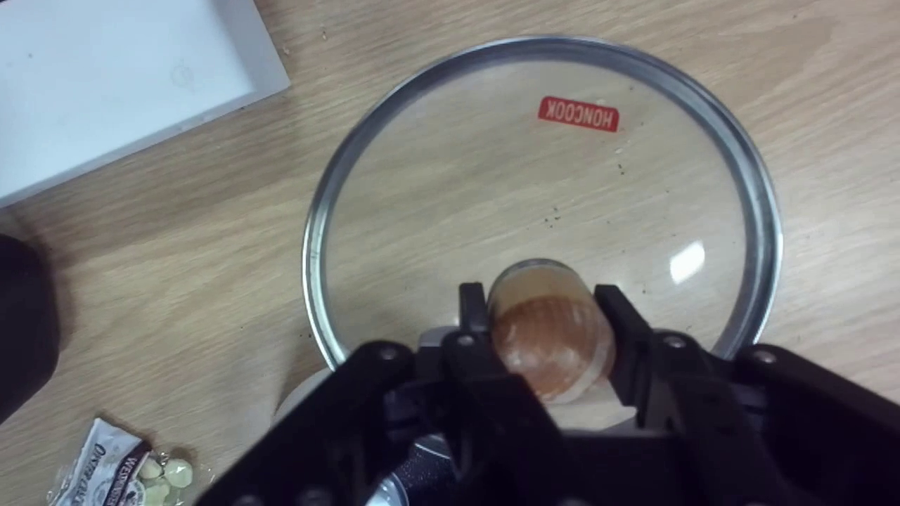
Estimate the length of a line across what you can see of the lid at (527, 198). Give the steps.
Real size ≈ 16.7 cm
Endpoints: (313, 205), (772, 192)
Apparent size = √((772 - 313)² + (205 - 192)²) = 459 px
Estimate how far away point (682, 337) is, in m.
0.128
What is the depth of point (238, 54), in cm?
24.3
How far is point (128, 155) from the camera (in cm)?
31.0
